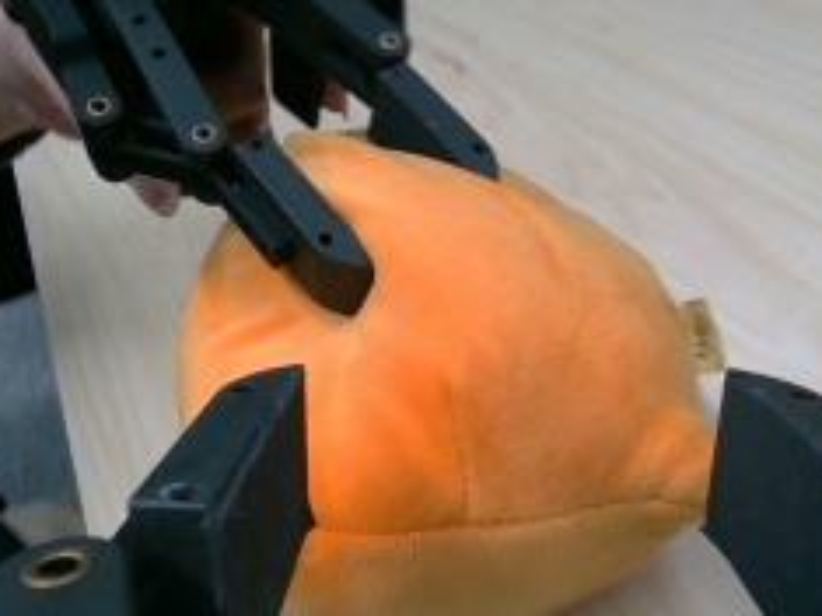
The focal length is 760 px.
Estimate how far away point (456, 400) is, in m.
0.140
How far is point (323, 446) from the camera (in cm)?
14.2
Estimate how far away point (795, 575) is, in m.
0.082
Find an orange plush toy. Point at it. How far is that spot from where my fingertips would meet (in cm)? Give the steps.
Where the fingertips would meet: pixel (496, 422), depth ~ 11.2 cm
Orange plush toy: pixel (512, 439), depth ~ 14.1 cm
Ahead = object depth - fingertip depth = 14.1 - 11.2 = 2.9 cm
Right of the fingertips ~ 0.5 cm
Down from the fingertips ~ 0.5 cm
Straight-line distance = sqrt(ahead**2 + right**2 + down**2) = sqrt(2.9**2 + 0.5**2 + 0.5**2) = 3.0 cm
